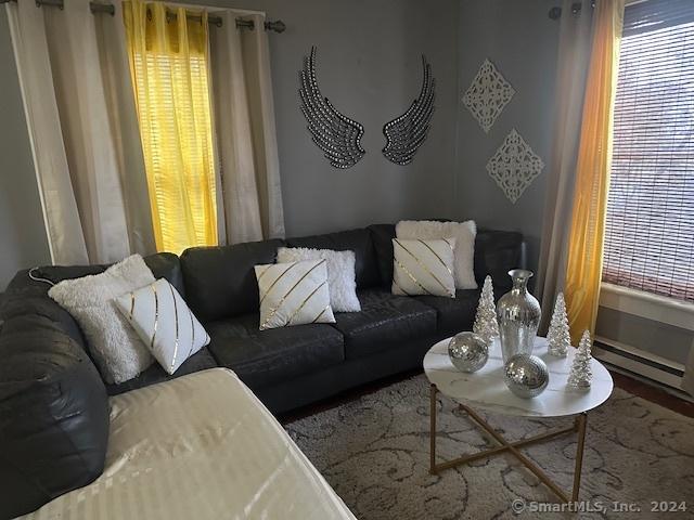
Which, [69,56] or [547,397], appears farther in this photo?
[69,56]

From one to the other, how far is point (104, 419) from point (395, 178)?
2.74 metres

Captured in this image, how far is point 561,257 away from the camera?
2.95 metres

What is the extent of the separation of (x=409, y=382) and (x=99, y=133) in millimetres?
2201

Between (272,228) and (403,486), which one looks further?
(272,228)

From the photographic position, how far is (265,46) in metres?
2.78

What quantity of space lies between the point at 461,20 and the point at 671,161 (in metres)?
1.96

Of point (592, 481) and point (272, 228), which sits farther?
point (272, 228)

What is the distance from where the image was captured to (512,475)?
1.91 meters

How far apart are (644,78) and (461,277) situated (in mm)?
1544

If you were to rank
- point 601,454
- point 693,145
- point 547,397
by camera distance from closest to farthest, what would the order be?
point 547,397 < point 601,454 < point 693,145

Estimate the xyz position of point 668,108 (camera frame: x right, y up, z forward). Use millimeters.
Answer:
(1769, 832, 2486)

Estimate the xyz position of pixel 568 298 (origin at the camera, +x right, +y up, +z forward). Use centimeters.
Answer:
(145, -25, 296)

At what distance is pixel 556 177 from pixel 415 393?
66.2 inches

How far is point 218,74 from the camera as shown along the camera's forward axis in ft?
8.96

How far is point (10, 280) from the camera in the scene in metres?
2.46

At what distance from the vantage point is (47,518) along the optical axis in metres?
1.11

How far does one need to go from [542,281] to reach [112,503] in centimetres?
284

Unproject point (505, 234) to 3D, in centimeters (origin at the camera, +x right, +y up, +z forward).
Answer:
(110, 18, 312)

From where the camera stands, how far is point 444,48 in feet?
11.8

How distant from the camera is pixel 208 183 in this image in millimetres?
2750

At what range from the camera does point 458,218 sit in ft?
12.9

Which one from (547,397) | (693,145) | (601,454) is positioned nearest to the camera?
(547,397)
